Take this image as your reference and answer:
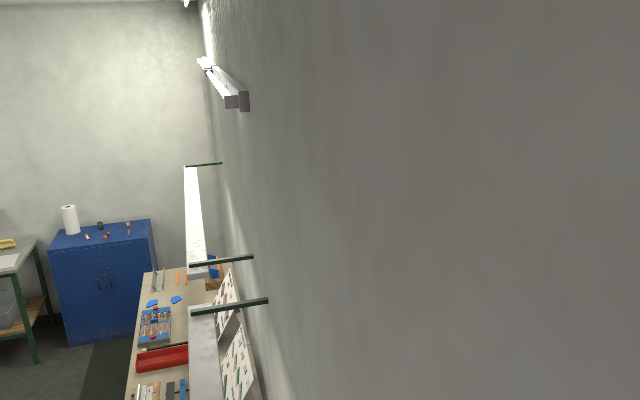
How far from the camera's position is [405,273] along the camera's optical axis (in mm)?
437

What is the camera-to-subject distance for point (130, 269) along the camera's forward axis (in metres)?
4.033

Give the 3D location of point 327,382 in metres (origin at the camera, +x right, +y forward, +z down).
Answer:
(0.013, 0.822, 0.306)

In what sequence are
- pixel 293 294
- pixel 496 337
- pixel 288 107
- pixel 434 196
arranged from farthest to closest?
pixel 293 294 → pixel 288 107 → pixel 434 196 → pixel 496 337

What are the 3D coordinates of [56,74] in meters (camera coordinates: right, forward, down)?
(-2.081, 3.868, -0.991)

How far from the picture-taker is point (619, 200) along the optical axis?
0.670ft

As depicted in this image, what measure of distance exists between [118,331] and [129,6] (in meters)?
2.670

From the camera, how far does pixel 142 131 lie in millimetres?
4168

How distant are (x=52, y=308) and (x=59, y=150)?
146.8cm

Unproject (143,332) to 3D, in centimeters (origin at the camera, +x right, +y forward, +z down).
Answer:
(-97.8, 271.5, 73.4)

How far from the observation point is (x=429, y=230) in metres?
0.380

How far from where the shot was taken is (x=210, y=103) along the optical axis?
3.923 meters

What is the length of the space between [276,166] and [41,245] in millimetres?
3951

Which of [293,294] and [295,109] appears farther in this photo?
[293,294]

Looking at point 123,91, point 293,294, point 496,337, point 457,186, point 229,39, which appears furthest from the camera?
point 123,91

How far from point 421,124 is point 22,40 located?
4265mm

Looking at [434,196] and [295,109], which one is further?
[295,109]

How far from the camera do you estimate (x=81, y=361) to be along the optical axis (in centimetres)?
392.8

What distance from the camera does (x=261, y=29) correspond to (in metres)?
1.043

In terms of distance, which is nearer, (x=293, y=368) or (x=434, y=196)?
(x=434, y=196)

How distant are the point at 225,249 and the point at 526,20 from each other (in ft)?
14.716

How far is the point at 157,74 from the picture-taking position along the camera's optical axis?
406.1 cm

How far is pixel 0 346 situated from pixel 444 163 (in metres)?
4.906
